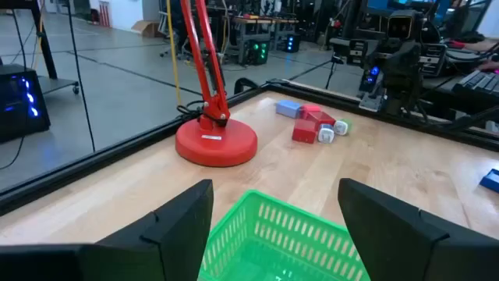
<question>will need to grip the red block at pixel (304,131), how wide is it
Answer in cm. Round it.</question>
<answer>4 centimeters</answer>
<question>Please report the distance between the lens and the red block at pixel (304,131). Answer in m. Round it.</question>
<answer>0.50 meters</answer>
